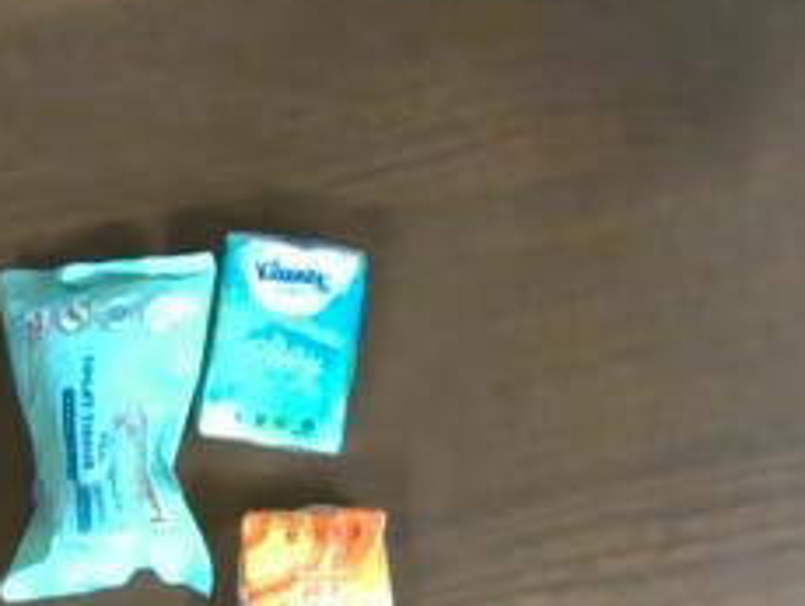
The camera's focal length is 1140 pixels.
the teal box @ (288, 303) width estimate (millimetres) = 50
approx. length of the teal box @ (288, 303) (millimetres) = 74
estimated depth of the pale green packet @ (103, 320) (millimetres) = 395
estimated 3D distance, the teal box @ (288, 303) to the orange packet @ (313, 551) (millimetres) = 90
